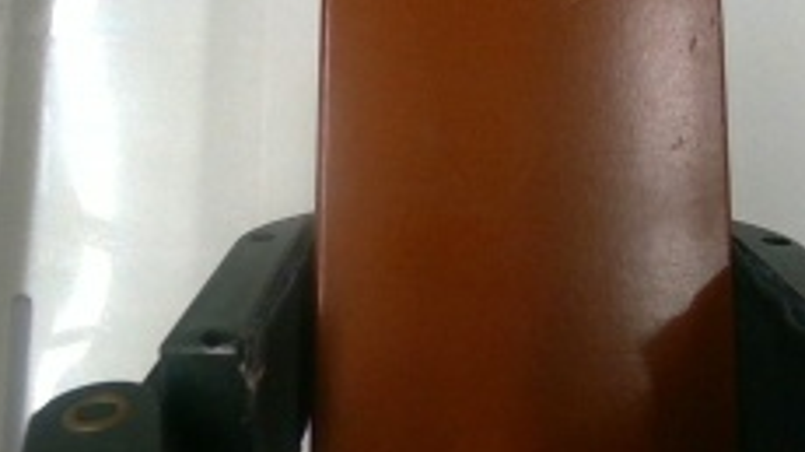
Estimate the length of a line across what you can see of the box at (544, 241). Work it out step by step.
True span: about 4.1 cm
Edges: (320, 241), (726, 241)
Span in the image = 726 - 320 = 406 px
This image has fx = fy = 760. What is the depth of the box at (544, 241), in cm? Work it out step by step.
Distance = focal length * true span / span in the image = 760 * 4.1 / 406 = 7.7 cm
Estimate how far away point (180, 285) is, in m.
0.136
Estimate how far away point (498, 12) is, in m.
0.079
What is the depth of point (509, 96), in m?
0.078
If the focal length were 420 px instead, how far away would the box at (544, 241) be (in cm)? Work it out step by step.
Distance = focal length * true span / span in the image = 420 * 4.1 / 406 = 4.2 cm
